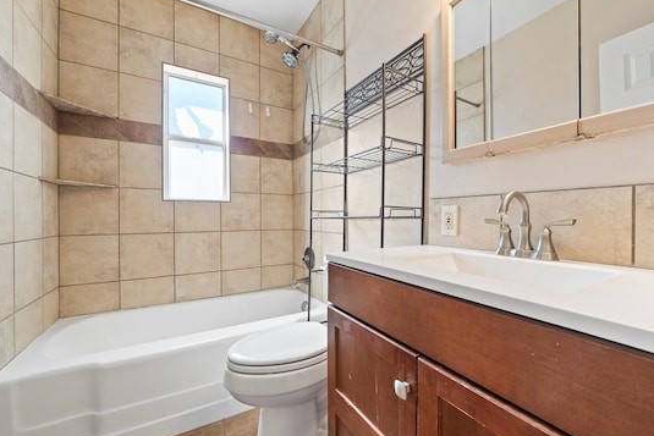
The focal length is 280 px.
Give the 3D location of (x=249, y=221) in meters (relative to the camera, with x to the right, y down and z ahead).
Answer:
(-0.62, 0.03, 2.41)

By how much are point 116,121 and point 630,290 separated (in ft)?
8.37

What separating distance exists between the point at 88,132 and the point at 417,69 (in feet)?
6.64

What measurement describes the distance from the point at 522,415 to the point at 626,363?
0.55ft

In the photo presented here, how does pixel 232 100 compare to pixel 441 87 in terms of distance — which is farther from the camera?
pixel 232 100

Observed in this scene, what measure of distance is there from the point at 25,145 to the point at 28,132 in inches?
3.2

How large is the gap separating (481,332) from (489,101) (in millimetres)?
784

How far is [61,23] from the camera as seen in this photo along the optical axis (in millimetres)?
1842

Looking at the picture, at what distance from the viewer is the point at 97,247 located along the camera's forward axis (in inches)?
77.2

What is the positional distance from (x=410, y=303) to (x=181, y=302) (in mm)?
2038

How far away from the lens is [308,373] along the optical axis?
1.11 metres

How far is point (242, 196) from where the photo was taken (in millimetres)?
2378

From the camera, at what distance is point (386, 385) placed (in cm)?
67

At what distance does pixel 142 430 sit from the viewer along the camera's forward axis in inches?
54.2

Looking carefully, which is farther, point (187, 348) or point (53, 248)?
point (53, 248)

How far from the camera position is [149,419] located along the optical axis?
4.58 ft

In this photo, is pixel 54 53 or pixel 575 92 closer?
pixel 575 92

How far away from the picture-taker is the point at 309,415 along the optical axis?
1204mm

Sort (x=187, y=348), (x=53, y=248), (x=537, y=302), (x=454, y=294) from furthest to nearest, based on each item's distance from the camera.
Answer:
(x=53, y=248), (x=187, y=348), (x=454, y=294), (x=537, y=302)

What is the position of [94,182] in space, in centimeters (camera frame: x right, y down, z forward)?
(-147, -23, 195)

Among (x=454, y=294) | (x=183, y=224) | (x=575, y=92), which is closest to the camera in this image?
(x=454, y=294)

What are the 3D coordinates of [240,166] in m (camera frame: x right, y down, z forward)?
(-0.68, -0.42, 2.36)

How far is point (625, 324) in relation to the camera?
29 centimetres
